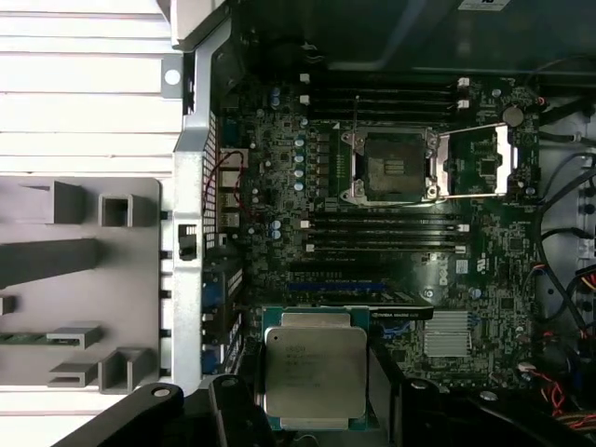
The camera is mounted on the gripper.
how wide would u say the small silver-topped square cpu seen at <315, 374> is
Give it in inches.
Around 1.6 inches across.
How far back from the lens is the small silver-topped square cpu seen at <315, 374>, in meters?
I'd say 0.153 meters.
